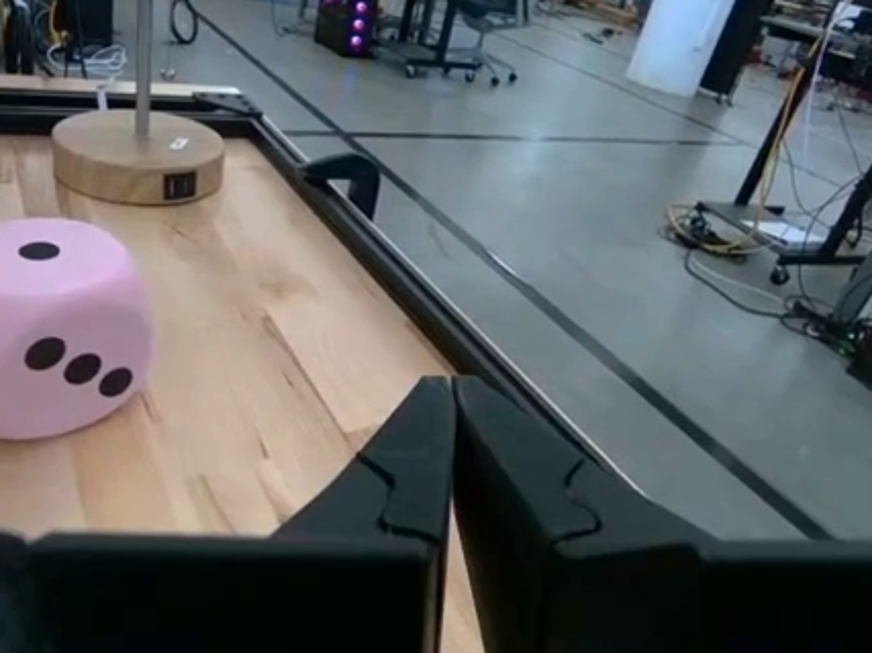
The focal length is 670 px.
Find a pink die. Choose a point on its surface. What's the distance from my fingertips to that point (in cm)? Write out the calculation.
Where the fingertips would meet: at (452, 401), depth ≈ 10.9 cm
Pink die: at (39, 305), depth ≈ 27.4 cm
Ahead = object depth - fingertip depth = 27.4 - 10.9 = 16.5 cm
Right of the fingertips ≈ -15.5 cm
Down from the fingertips ≈ -1.2 cm
Total distance = √(ahead² + right² + down²) = √(16.5² + (-15.5)² + (-1.2)²) = 22.7 cm
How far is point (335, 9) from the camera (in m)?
4.777
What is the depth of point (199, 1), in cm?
552.7
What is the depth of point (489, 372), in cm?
40.8
